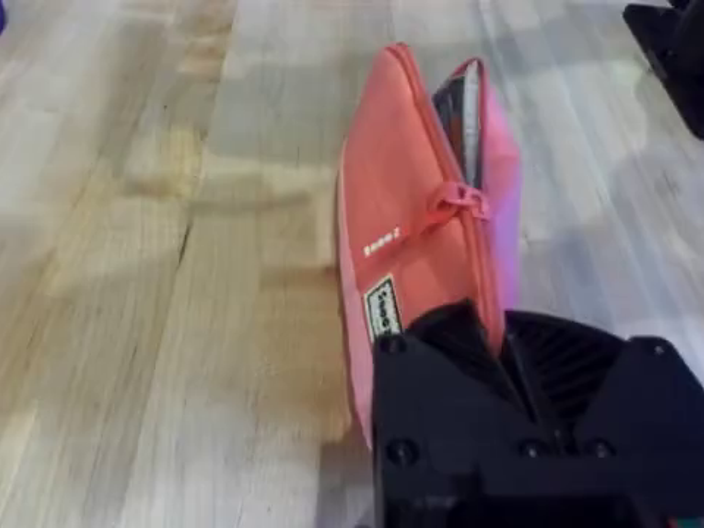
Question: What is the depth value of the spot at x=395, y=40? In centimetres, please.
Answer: 46.1 centimetres.

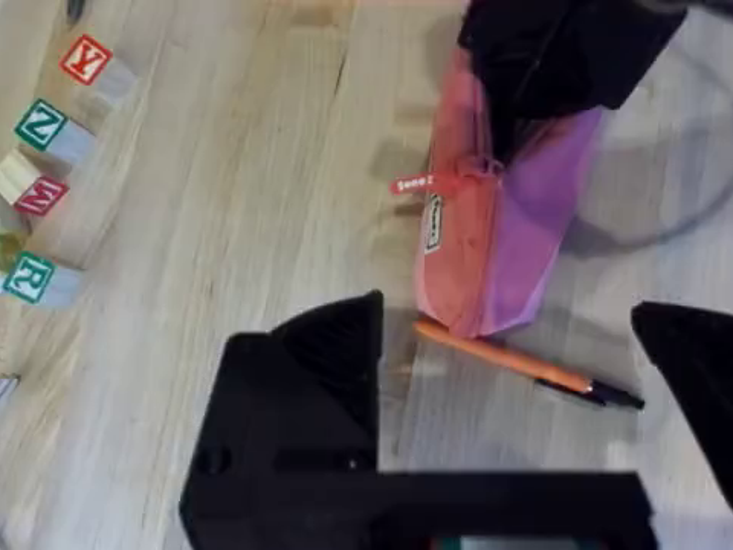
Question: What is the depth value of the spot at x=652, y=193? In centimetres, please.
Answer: 35.6 centimetres.

